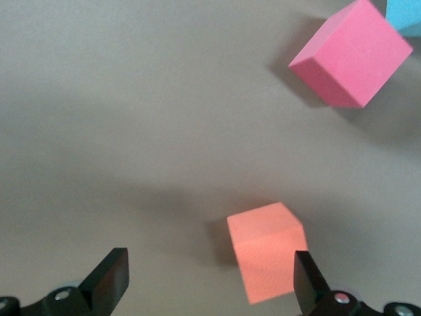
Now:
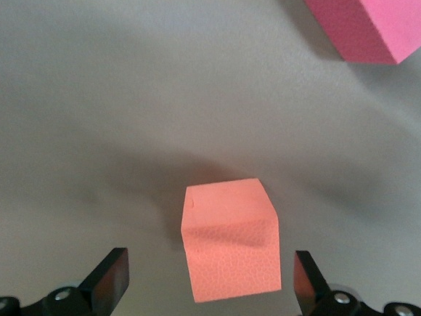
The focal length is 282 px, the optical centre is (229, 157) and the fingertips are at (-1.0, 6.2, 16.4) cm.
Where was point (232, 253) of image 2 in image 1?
[273, 259]
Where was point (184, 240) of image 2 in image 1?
[236, 253]
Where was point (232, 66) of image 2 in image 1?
[249, 122]
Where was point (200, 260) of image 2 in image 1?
[250, 268]
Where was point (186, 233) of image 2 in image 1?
[237, 248]
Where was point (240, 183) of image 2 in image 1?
[269, 207]
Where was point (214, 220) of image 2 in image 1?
[256, 235]
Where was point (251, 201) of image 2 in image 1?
[280, 218]
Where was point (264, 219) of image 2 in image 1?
[292, 230]
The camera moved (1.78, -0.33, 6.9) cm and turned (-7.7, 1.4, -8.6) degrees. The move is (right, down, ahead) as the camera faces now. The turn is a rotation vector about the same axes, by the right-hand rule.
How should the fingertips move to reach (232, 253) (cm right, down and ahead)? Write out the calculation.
Same point in image 1: (273, 259)
Lens distortion: small
With the camera's turn undone = (273, 259) rotated by (7.7, -1.4, 8.6) degrees = (252, 222)
Shift in y = 222 - 253 = -31 px
Pixels from centre = 222 - 157 = 65 px
Depth = (focal length * move down - pixels from centre * move ahead) / shift = (282 * (-0.33) - 65 * 6.9) / (-31) = (-93.06 - 448.5) / (-31) = -541.56 / (-31) = 17.5 cm
Right of the camera = (x - centre x) * depth / focal length = (232 - 229) * 17.5 / 282 = 0.2 cm
Down from the camera = (y - centre y) * depth / focal length = (253 - 157) * 17.5 / 282 = 6.0 cm
Offset = (right, down, depth) - fingertips = (0.2, 6.0, 17.5) - (-1.0, 6.2, 16.4) = (1.2, -0.2, 1.1) cm
Between the fingers? maybe
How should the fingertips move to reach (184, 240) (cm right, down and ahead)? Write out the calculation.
Same point in image 1: (236, 253)
Lens distortion: small
With the camera's turn undone = (236, 253) rotated by (7.7, -1.4, 8.6) degrees = (218, 212)
Shift in x = 218 - 184 = 34 px
Pixels from centre = 218 - 229 = -11 px
Depth = (focal length * move right - pixels from centre * move ahead) / shift = (282 * 1.78 - (-11) * 6.9) / 34 = (501.96 - (-75.9)) / 34 = 577.86 / 34 = 17.0 cm
Right of the camera = (x - centre x) * depth / focal length = (184 - 229) * 17.0 / 282 = -2.7 cm
Down from the camera = (y - centre y) * depth / focal length = (240 - 157) * 17.0 / 282 = 5.0 cm
Offset = (right, down, depth) - fingertips = (-2.7, 5.0, 17.0) - (-1.0, 6.2, 16.4) = (-1.7, -1.2, 0.6) cm
Between the fingers? maybe
